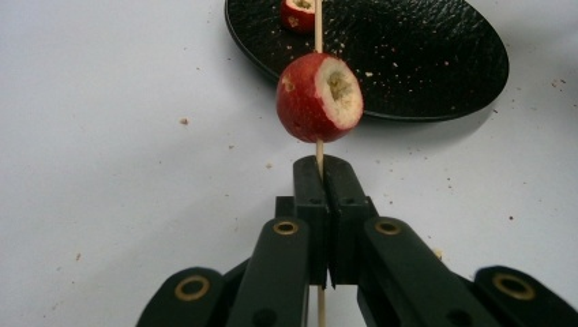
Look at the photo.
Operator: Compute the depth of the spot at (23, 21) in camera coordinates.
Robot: 20.4 centimetres
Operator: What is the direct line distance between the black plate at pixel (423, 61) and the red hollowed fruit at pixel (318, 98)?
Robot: 17.5 centimetres
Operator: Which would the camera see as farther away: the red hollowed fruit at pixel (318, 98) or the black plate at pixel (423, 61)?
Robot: the black plate
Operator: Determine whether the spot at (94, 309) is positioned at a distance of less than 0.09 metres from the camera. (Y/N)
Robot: N
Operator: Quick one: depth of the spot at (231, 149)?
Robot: 16.4 centimetres
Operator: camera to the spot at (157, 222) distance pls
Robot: 13.5 centimetres
